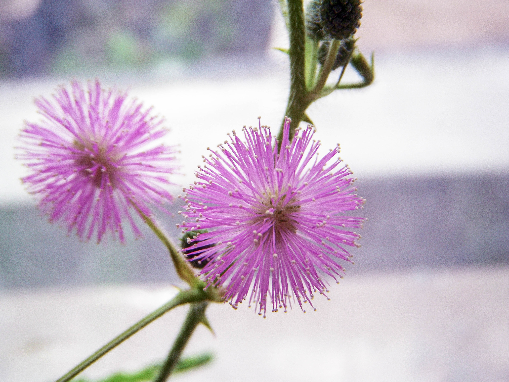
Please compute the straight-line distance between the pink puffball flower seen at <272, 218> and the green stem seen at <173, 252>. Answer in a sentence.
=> Measured point to point, the pink puffball flower seen at <272, 218> and the green stem seen at <173, 252> are 13 mm apart.
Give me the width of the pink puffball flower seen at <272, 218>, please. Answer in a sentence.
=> Measured across, the pink puffball flower seen at <272, 218> comes to 20 mm.
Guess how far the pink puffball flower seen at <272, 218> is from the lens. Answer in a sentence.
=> In this image, the depth of the pink puffball flower seen at <272, 218> is roughly 72 mm.
